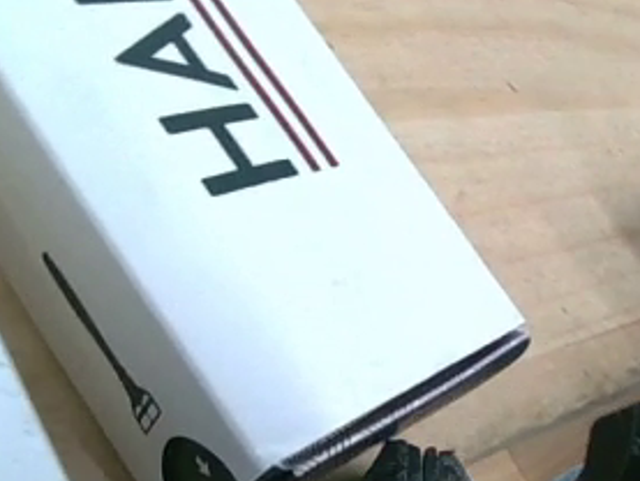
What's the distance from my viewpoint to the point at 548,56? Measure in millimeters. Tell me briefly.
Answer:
The distance between the lens and the point at 548,56 is 262 millimeters.
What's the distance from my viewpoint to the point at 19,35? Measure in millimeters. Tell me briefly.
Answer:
The distance between the lens and the point at 19,35 is 125 millimeters.
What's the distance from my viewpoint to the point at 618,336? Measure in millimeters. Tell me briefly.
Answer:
The distance between the lens and the point at 618,336 is 203 millimeters.
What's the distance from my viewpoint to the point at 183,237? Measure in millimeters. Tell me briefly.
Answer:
The distance between the lens and the point at 183,237 is 119 millimeters.
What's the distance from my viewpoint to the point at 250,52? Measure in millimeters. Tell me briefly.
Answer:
The distance between the lens and the point at 250,52 is 146 millimeters.
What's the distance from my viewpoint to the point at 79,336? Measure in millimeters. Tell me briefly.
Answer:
The distance between the lens and the point at 79,336 is 124 millimeters.
